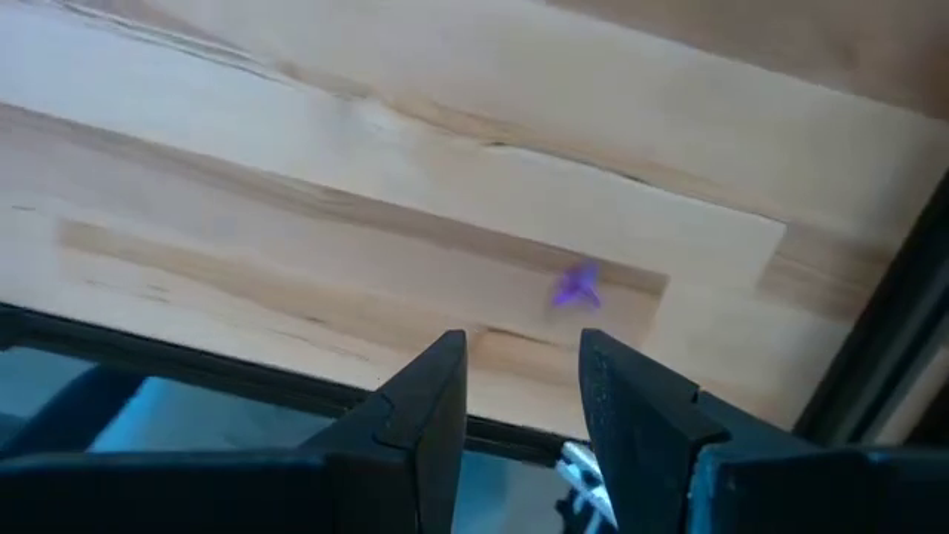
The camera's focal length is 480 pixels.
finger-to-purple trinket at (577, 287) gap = 11 centimeters.
